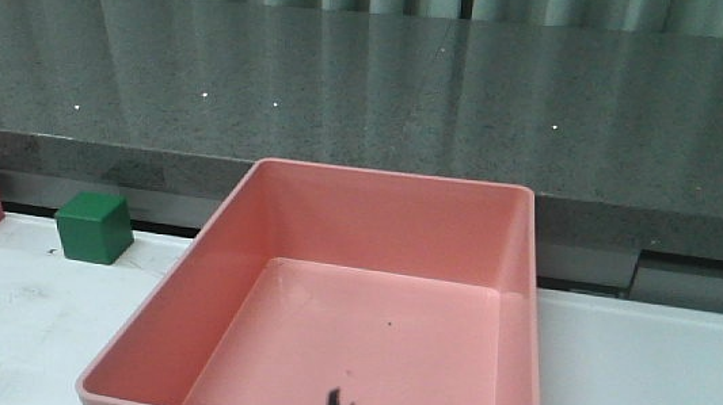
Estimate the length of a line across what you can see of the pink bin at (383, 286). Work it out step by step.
Physical size ≈ 23.6 cm
Opposite edges: (129, 320), (537, 383)
Size in the image = sqrt((537 - 129)^2 + (383 - 320)^2) = 413 px
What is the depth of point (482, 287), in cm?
60.5
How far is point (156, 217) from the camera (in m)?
0.679
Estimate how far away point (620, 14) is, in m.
1.053
